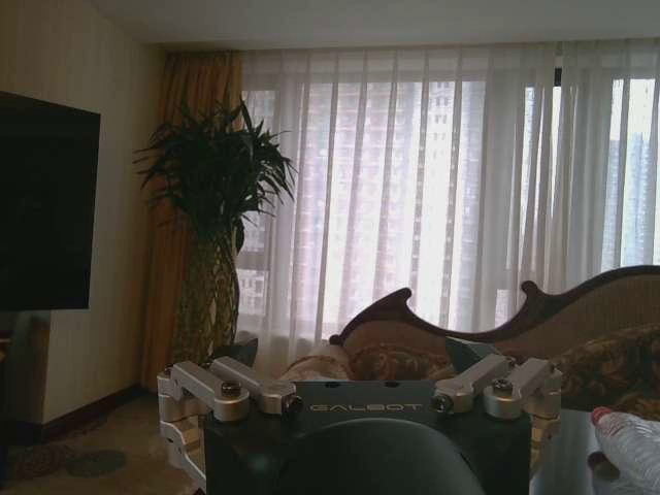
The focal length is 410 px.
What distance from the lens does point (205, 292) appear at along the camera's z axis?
206.9 cm

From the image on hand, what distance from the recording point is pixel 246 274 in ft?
8.845

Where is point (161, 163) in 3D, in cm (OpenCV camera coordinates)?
(-77.9, -40.3, 185.0)

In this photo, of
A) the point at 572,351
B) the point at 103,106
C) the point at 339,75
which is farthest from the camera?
the point at 339,75

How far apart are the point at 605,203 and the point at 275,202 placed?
1.965 metres

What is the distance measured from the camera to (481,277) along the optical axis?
2396 millimetres

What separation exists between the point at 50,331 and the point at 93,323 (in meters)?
0.270

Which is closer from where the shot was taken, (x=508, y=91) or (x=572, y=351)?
(x=572, y=351)

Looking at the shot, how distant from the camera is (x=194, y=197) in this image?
1873 millimetres

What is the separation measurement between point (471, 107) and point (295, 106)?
1.105m

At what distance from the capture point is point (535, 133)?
93.50 inches

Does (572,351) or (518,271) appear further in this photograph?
(518,271)

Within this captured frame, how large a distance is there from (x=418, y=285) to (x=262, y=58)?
177.5 centimetres

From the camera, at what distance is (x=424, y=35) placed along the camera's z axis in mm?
2225

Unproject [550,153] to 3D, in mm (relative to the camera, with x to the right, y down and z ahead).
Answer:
(1276, -576, 2362)

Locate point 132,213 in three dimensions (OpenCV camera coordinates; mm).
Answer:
(-1226, -231, 2486)

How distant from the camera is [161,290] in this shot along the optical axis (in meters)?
2.582

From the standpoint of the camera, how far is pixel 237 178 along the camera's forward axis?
1.892 m

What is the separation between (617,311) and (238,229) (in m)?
1.747

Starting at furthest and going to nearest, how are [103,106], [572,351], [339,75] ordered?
[339,75] → [103,106] → [572,351]

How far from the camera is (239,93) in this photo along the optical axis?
8.544 ft

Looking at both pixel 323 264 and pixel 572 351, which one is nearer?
pixel 572 351

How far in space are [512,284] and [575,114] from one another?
3.462 feet
